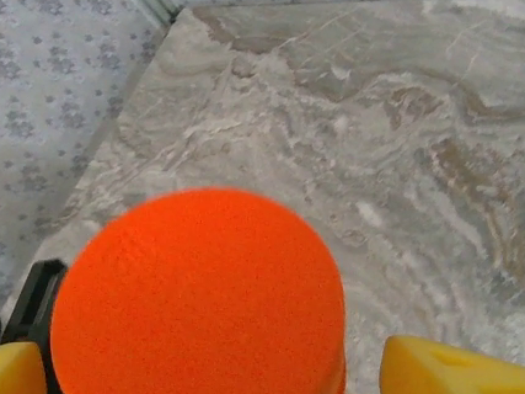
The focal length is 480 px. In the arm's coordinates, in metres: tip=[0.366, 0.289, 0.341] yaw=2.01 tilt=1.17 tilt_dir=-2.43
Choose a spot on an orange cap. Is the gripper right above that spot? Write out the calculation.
Orange cap: at (198, 315)
Spot straight below the gripper: (212, 363)
Gap right in the image ≈ 0.011 m, after correcting for the viewing angle (in raw pixels, the point is left of the landing spot)
Gap up in the image ≈ 0.000 m
Image right, in the arm's axes = (cos(yaw), sin(yaw)) = (cos(2.01), sin(2.01)) = (-0.425, 0.905)
Image up, in the arm's axes = (-sin(yaw), cos(yaw)) = (-0.905, -0.425)
Move = gap right × image right + gap up × image up = 0.011 × (-0.425, 0.905) + 0.000 × (-0.905, -0.425) = (-0.005, 0.010) m
Goal = tip + move = (0.366, 0.289) + (-0.005, 0.010) = (0.361, 0.299) m
Length of the move = √((-0.005)² + 0.010²) = 0.011 m
Lined up (within 0.02 m)? 0.011 < 0.02, so yes
